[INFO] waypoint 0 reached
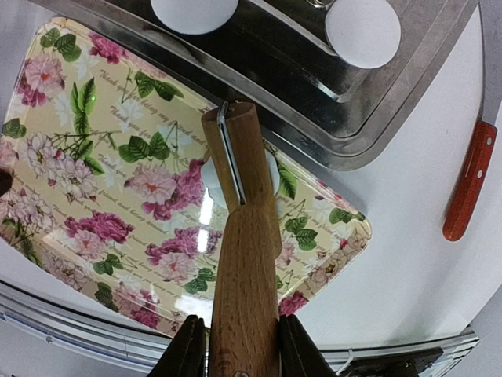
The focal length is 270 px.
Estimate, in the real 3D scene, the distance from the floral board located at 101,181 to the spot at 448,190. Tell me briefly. Roughly 29.7 cm.
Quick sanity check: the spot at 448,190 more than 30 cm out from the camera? no
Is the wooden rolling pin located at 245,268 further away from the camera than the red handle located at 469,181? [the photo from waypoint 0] no
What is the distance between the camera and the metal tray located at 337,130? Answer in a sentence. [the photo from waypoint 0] The depth is 17.6 cm.
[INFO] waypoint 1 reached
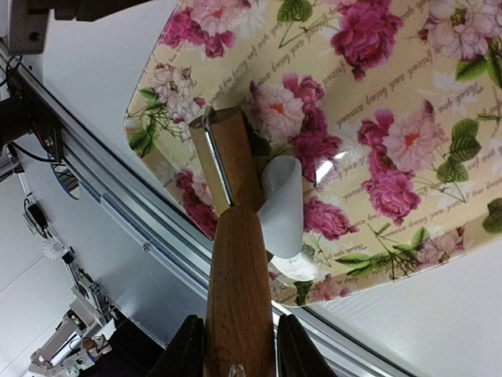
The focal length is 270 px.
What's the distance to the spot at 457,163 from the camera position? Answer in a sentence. That's 10.9 cm.
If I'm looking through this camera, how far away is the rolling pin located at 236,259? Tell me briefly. Around 10.3 cm.
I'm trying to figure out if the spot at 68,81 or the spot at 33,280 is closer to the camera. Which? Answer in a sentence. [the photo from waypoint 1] It looks like the spot at 68,81 is nearer.
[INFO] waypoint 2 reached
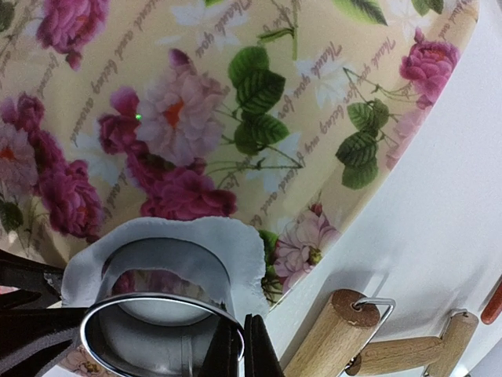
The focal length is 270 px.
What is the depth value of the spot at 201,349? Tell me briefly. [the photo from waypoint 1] Looks like 7.1 cm.
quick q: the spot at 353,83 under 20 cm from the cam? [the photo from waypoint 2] yes
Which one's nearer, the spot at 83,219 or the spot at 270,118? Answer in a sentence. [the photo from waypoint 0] The spot at 270,118 is nearer the lens.
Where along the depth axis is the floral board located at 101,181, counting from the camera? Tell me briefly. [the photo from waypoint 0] Maybe 18.6 cm.
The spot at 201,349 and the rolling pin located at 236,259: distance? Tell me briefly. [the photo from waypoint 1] Roughly 3.9 cm in a straight line.
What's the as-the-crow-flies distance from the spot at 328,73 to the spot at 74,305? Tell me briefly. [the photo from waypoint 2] Roughly 14.0 cm in a straight line.
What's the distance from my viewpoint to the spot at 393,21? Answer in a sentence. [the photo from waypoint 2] I'd say 8.2 cm.
